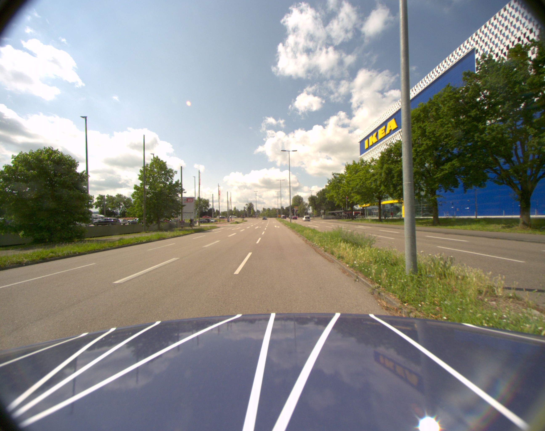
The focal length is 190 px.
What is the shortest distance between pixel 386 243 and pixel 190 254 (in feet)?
35.1

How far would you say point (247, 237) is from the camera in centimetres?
1611

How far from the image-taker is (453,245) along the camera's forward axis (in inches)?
415

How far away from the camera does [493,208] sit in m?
31.1

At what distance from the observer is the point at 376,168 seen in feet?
107

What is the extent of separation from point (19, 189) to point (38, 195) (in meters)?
0.78

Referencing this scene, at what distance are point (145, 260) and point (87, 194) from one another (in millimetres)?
10642

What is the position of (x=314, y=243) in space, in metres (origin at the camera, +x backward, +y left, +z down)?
(-9.79, -2.10, 1.33)

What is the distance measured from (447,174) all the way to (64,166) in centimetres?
3291

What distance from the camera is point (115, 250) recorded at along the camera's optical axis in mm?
11642

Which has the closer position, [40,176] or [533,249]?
[533,249]

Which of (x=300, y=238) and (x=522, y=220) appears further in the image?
(x=522, y=220)

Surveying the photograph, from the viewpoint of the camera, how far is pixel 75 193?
13.1 m

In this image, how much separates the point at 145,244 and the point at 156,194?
12.4 m

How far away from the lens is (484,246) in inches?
399

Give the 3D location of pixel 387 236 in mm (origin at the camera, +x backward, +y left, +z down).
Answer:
(-14785, -8815, 1487)

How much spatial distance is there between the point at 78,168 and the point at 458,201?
55046 millimetres

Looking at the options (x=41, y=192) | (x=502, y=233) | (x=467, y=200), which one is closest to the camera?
(x=41, y=192)

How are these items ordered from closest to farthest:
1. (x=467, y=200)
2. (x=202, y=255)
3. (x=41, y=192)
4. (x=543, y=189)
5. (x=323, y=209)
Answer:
(x=202, y=255) → (x=41, y=192) → (x=543, y=189) → (x=467, y=200) → (x=323, y=209)

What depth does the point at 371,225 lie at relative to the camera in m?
31.1

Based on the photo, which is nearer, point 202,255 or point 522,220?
point 202,255

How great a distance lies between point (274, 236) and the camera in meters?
16.5

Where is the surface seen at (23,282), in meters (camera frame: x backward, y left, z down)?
(-5.75, 7.50, 1.94)
